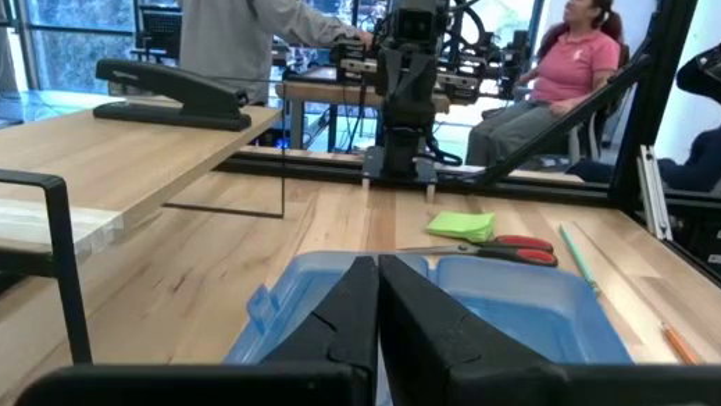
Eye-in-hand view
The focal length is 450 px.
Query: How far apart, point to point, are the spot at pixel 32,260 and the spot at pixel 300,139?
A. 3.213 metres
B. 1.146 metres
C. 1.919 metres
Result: C
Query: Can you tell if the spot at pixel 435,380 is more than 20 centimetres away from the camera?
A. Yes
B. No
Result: B
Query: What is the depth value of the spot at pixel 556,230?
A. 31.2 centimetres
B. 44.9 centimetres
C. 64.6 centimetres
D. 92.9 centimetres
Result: C
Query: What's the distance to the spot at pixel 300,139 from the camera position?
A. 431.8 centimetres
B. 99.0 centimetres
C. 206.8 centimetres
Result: C
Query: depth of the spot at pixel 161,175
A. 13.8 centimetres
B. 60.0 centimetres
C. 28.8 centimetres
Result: C
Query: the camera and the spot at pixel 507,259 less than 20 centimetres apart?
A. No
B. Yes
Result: A
